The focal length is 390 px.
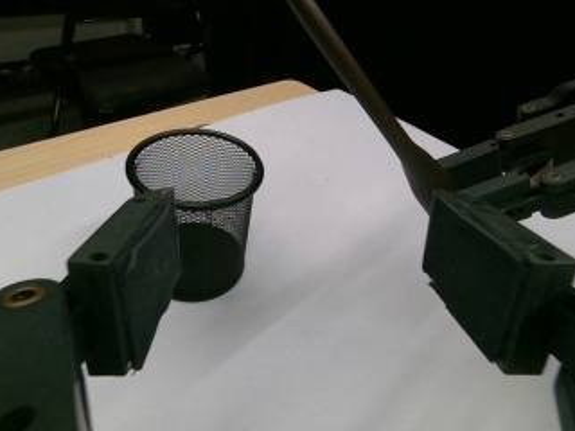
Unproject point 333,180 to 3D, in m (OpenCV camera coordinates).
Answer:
(0.052, -0.040, 0.445)

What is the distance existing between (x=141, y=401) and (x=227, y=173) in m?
0.167

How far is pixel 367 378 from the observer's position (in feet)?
0.887

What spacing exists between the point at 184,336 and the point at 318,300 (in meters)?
0.108

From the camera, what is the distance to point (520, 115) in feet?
0.655

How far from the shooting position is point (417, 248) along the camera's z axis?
381mm

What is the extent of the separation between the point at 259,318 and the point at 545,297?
0.239m

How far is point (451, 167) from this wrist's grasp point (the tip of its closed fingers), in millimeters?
106

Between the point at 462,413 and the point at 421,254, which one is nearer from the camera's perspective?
the point at 462,413

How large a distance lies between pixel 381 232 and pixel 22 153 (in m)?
0.399

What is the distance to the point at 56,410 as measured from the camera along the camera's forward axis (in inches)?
1.79

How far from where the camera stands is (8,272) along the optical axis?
0.935ft

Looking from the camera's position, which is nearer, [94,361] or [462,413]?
[94,361]

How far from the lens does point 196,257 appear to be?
26.3 centimetres

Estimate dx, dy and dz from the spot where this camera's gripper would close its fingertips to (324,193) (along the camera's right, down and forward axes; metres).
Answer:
(0.032, -0.026, 0.312)

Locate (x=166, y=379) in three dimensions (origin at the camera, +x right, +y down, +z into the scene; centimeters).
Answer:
(-7.7, 10.5, 24.6)

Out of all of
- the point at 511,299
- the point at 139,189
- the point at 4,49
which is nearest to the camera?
the point at 511,299

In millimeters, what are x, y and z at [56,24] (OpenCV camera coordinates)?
(-856, -709, 1414)

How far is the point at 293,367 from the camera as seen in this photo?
26.7 centimetres

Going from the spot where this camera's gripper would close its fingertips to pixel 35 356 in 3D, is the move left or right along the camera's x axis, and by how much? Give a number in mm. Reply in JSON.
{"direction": "left", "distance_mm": 42}

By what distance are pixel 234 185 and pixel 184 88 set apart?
91.3 cm

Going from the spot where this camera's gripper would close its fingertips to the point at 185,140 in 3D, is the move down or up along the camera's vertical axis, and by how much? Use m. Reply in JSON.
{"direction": "up", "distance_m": 0.058}

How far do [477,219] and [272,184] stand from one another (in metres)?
0.343

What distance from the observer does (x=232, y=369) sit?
25.9 centimetres

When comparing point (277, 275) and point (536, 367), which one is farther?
point (277, 275)

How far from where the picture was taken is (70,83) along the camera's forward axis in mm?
942

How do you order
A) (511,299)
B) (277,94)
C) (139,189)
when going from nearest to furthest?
(511,299) → (139,189) → (277,94)
